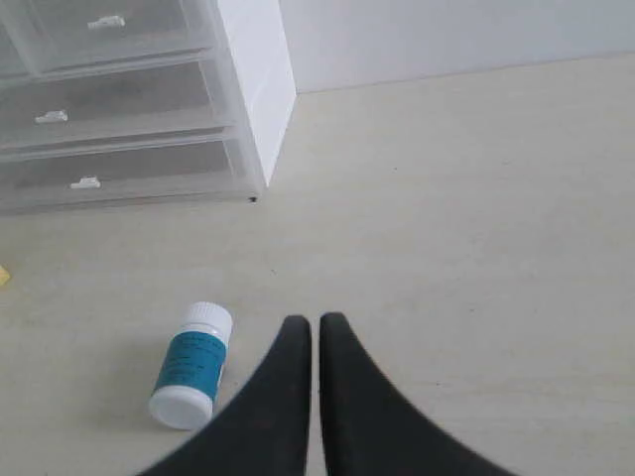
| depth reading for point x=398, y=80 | 64 cm |
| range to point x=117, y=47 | 40 cm |
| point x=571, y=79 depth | 56 cm |
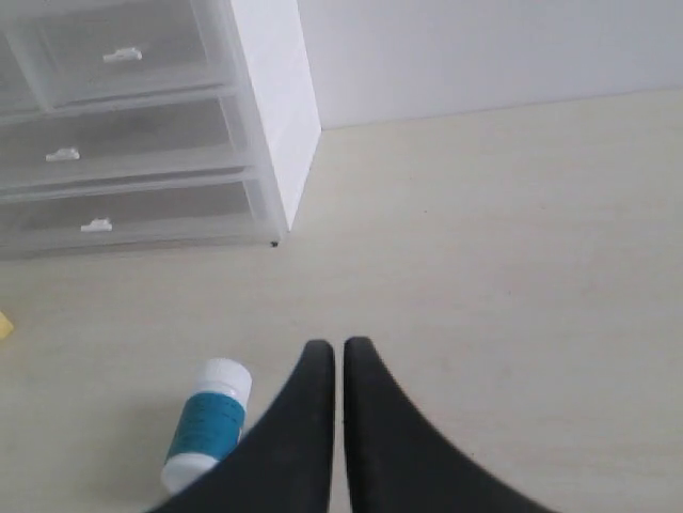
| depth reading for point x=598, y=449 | 28 cm |
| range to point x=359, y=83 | 63 cm |
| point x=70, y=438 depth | 34 cm |
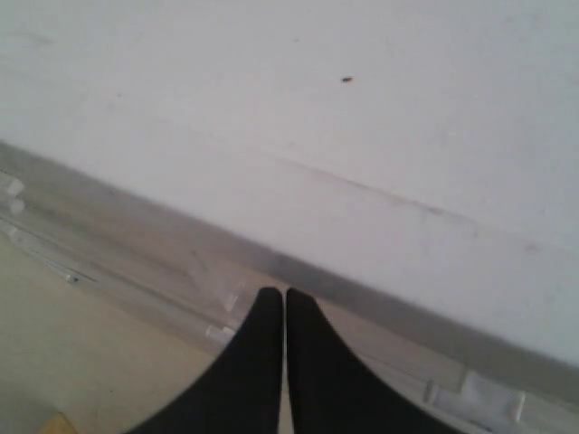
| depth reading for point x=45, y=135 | 10 cm |
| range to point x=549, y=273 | 7 cm |
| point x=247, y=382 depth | 7 cm |
